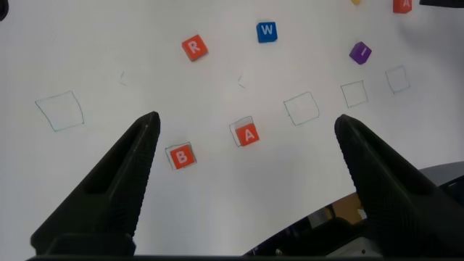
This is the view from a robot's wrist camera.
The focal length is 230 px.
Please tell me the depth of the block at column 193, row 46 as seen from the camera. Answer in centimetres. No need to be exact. 36cm
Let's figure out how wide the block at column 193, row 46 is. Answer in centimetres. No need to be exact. 3cm
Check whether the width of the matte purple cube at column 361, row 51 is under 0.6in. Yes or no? No
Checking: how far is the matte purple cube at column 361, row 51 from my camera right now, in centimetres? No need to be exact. 44cm
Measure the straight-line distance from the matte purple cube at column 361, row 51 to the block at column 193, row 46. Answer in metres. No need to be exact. 0.31m
